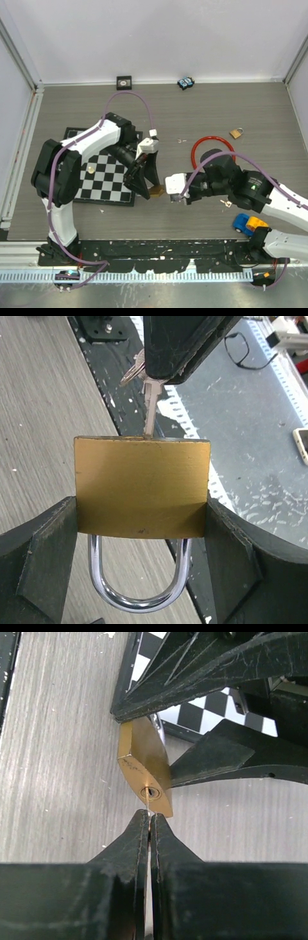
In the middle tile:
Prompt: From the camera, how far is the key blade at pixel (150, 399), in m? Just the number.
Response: 0.129

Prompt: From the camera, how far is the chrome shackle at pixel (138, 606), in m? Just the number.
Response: 0.154

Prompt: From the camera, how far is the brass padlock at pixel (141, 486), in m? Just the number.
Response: 0.133

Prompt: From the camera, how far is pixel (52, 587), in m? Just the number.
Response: 0.103

